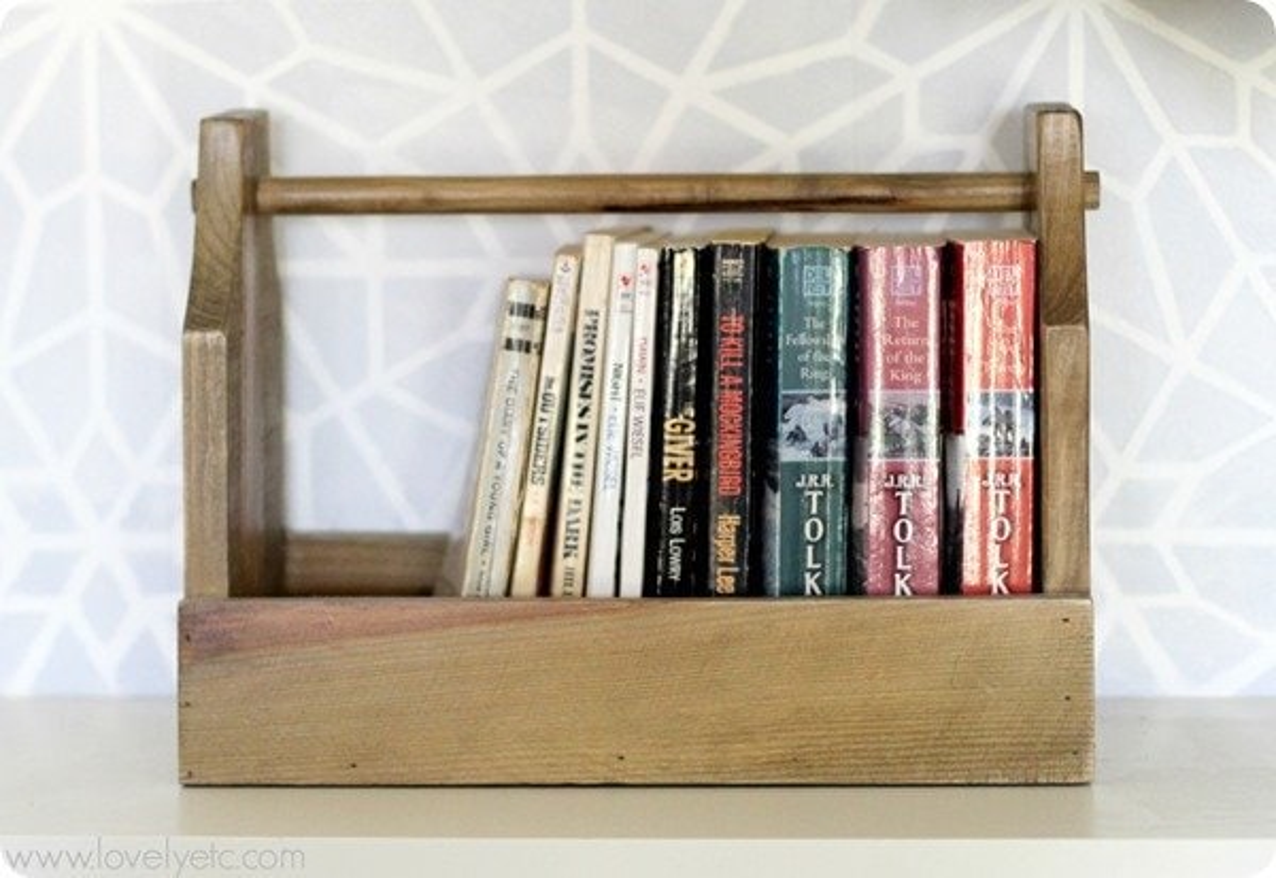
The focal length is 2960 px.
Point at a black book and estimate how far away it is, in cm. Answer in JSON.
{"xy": [734, 407], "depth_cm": 101.0}
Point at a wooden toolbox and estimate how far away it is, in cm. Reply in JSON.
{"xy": [594, 662], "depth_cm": 99.5}
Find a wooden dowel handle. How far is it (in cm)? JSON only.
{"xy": [656, 192], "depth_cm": 105.9}
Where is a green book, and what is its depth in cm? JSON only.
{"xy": [809, 421], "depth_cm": 100.9}
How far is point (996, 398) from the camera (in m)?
1.01
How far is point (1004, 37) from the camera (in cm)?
108.5
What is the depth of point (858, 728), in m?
0.99
